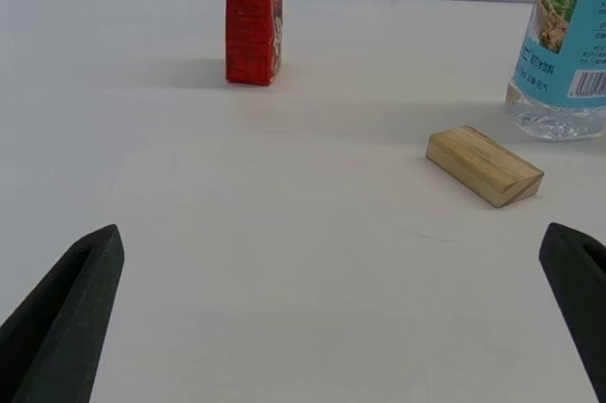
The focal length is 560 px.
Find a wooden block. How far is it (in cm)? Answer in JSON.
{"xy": [474, 159], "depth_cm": 30.8}
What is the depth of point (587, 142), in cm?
36.0
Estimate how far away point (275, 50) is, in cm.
40.5
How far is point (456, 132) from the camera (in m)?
0.330
